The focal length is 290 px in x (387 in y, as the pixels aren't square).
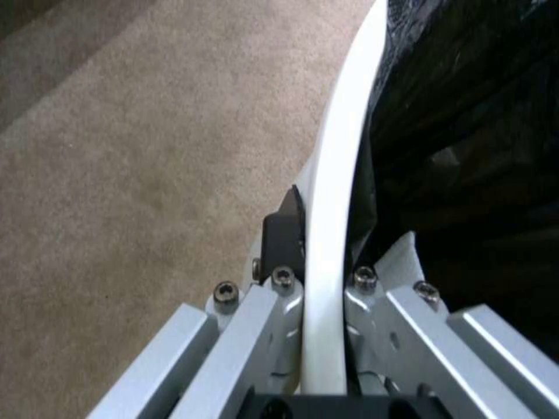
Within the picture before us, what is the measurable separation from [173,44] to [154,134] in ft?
0.669

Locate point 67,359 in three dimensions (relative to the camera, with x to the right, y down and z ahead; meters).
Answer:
(-0.266, 0.144, 0.357)

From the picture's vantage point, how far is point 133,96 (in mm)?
545

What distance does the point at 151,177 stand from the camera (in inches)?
19.24

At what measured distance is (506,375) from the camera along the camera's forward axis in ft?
0.225

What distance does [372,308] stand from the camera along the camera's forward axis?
0.300 ft

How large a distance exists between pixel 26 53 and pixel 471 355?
2.319 feet

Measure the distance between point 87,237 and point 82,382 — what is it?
15.2cm

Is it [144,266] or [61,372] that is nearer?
[61,372]

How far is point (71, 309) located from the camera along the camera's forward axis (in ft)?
1.245

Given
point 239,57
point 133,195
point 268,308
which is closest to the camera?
point 268,308

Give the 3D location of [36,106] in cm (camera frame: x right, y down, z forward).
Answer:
(-40.7, -12.8, 47.7)

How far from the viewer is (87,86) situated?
0.523 m

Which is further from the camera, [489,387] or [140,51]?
[140,51]

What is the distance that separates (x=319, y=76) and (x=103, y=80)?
1.603ft

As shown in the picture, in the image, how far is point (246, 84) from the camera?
0.649m

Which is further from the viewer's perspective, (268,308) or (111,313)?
(111,313)

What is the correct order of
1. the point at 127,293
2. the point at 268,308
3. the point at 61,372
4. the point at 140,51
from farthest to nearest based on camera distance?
1. the point at 140,51
2. the point at 127,293
3. the point at 61,372
4. the point at 268,308

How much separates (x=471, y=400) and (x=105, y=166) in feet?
1.753

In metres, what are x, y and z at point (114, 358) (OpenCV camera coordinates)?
(-0.216, 0.148, 0.372)

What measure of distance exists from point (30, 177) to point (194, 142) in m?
0.251

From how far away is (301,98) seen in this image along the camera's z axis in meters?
0.687

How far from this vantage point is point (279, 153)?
596 millimetres
